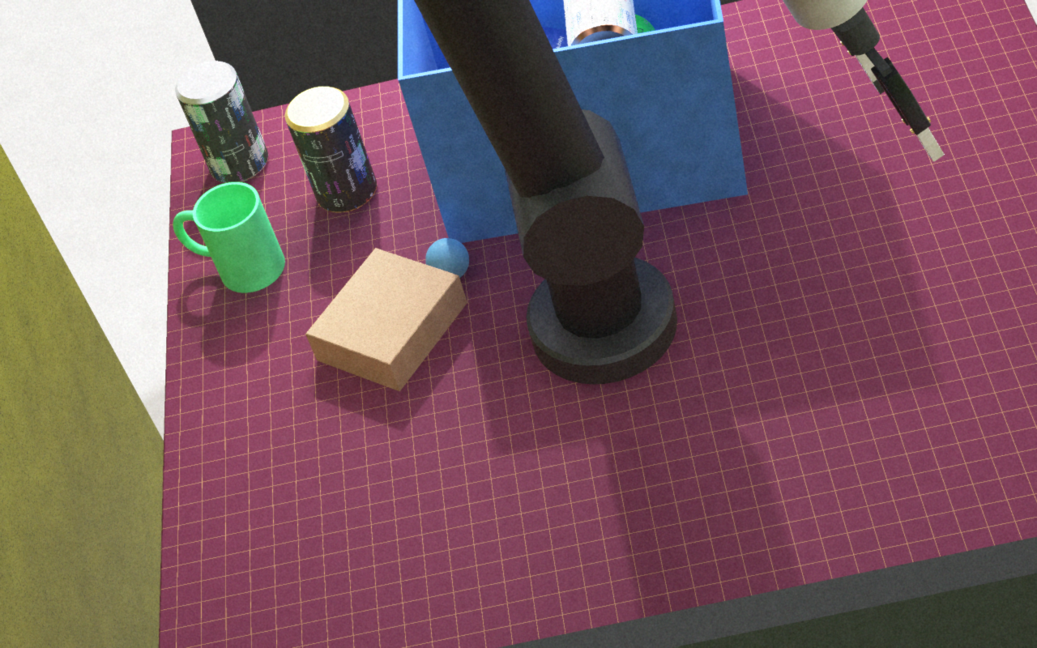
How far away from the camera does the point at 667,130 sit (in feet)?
5.703

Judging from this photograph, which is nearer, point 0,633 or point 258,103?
point 0,633

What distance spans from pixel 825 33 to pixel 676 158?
0.943 feet

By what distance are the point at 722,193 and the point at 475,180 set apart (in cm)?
24.4

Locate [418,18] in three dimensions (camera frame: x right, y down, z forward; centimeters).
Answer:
(-10.1, -30.8, 184.3)

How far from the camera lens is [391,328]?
172.2 centimetres

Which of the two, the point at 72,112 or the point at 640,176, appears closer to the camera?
the point at 640,176

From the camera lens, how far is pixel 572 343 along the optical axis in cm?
167.4

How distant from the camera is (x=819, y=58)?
1.916 metres

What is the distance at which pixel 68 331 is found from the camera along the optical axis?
214.3 cm

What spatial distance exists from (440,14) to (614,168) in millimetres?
243

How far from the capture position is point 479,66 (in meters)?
1.426

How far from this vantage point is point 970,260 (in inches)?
66.67

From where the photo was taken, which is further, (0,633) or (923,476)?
(0,633)

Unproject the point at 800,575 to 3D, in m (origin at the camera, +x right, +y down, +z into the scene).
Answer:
(0.231, 0.207, 1.505)

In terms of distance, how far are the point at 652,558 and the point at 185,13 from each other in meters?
1.995

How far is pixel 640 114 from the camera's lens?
1.722 meters
